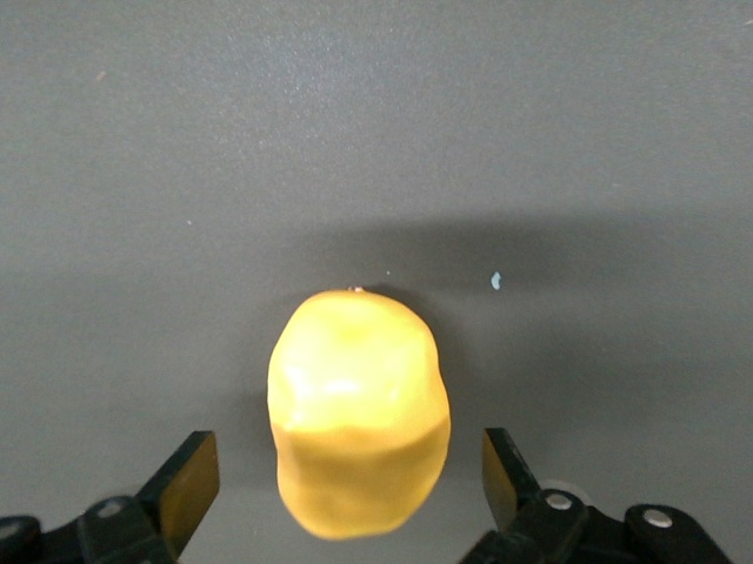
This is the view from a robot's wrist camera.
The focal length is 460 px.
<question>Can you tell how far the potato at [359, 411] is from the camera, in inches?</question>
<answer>5.6 in</answer>
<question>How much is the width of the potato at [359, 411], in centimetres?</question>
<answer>6.1 cm</answer>
